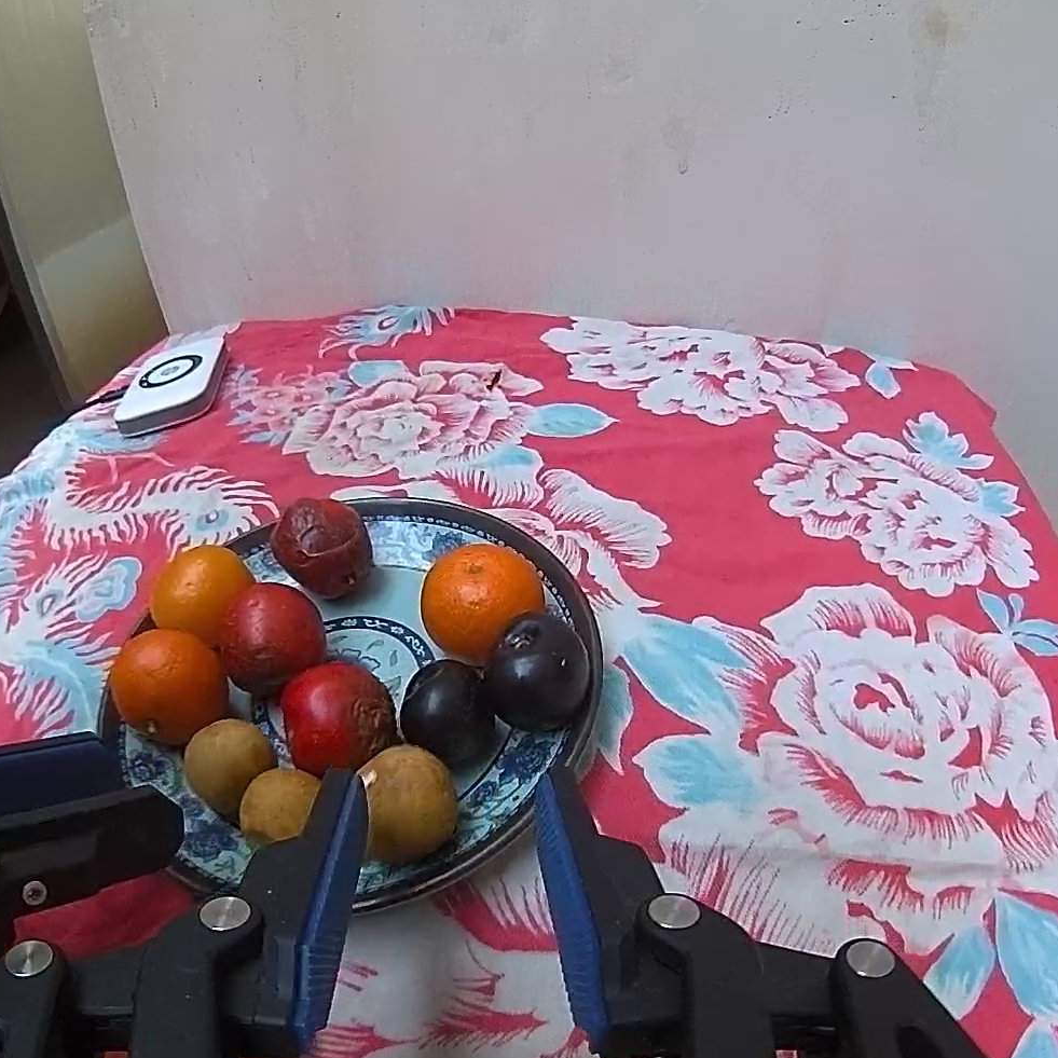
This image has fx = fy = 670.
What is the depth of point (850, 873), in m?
0.13
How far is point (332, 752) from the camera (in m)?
0.15
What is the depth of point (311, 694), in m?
0.16
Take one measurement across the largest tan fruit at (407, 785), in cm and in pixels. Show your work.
Real size ≈ 2.7 cm
Edge pixels: (403, 745), (417, 861)
Size in the image = √((417 − 403)² + (861 − 745)²) = 117 px
